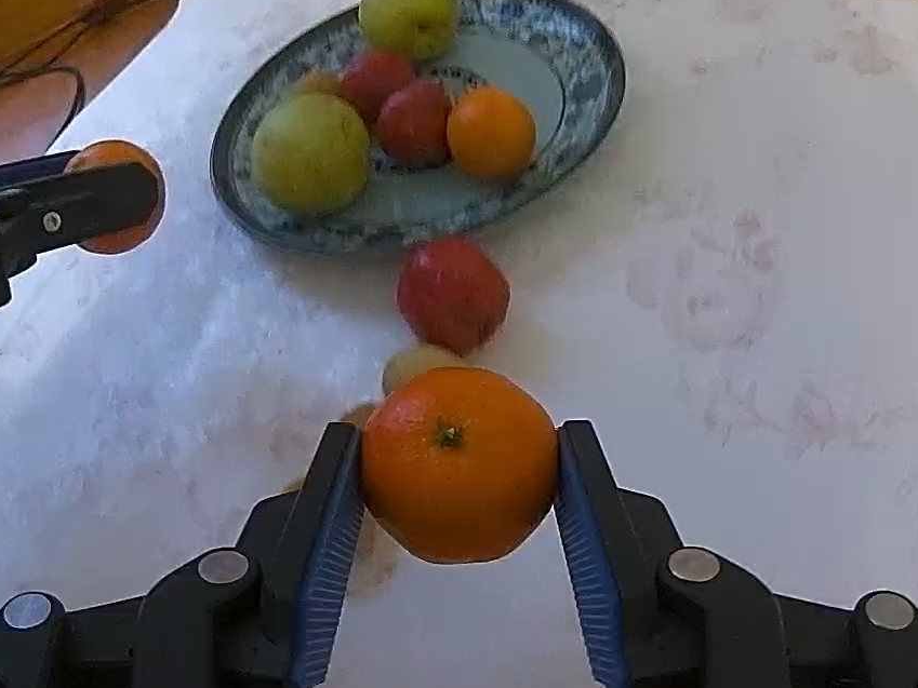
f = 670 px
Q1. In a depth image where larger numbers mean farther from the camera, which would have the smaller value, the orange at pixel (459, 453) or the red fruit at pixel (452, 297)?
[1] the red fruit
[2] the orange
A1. [2]

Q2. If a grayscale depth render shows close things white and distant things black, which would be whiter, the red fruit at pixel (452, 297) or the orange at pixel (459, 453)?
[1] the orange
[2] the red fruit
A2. [1]

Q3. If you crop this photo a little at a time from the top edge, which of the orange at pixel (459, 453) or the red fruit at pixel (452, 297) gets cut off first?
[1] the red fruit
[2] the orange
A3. [1]

